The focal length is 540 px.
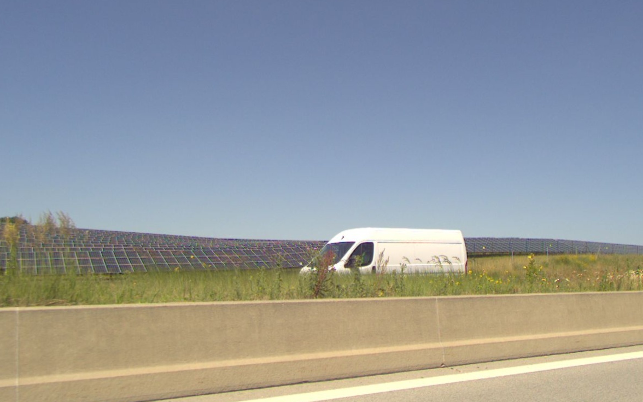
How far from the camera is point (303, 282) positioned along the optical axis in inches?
287

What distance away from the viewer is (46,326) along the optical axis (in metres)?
4.92

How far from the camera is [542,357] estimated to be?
739 cm

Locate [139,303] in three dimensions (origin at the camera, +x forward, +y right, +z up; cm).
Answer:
(539, -183, -99)

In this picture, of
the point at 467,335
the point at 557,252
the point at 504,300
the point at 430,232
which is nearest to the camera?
the point at 467,335

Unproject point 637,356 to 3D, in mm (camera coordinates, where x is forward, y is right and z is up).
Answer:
(7596, 4596, -2176)

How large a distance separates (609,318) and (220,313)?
6.99 metres

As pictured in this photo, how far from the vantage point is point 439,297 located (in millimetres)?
7320

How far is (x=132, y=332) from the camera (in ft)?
17.3

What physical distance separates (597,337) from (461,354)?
308 cm

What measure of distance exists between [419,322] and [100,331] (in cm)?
395

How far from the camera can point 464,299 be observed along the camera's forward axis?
755cm

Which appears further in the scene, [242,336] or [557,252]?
[557,252]

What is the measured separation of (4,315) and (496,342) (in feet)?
20.2

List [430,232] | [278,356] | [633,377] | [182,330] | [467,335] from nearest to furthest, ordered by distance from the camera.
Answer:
[182,330] < [278,356] < [633,377] < [467,335] < [430,232]

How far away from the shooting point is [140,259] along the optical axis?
8881mm

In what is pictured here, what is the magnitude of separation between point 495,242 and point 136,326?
16.0m

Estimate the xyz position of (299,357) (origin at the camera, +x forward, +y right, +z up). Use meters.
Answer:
(6.08, -0.25, -1.74)

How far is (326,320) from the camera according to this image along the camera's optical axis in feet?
20.9

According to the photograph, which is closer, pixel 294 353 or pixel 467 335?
pixel 294 353

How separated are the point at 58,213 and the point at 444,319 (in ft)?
16.1

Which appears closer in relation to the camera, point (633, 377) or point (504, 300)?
point (633, 377)

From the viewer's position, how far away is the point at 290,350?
20.0 feet
